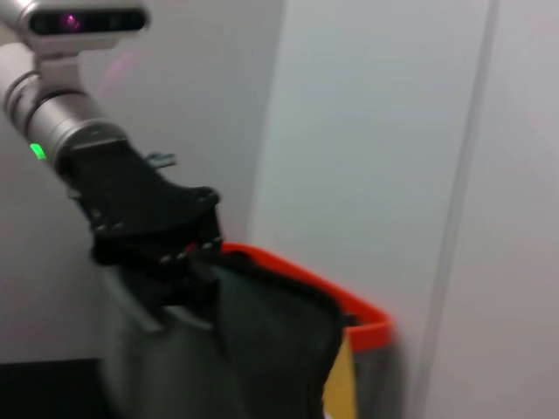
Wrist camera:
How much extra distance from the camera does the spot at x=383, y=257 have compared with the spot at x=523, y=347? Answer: About 157mm.
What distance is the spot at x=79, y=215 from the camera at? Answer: About 734mm.
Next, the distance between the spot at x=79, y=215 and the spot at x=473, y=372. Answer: About 537mm.
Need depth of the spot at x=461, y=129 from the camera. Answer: About 582mm.
